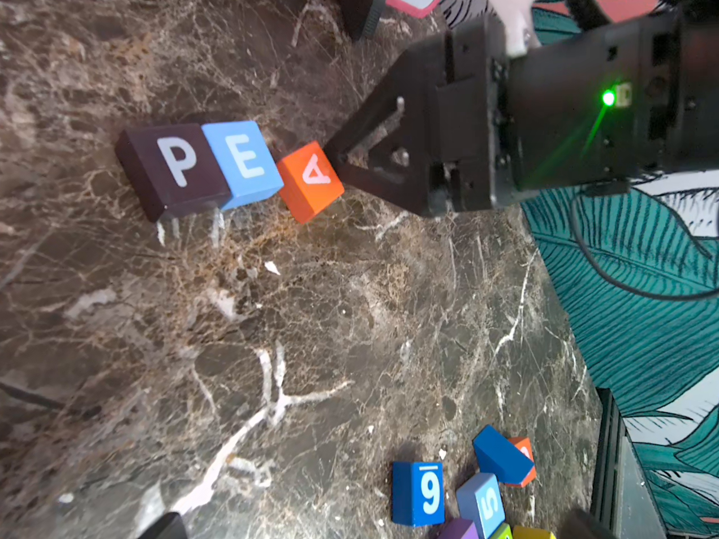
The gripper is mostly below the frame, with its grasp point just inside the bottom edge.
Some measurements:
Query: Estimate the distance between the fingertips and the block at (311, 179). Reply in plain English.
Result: Close to 154 mm.
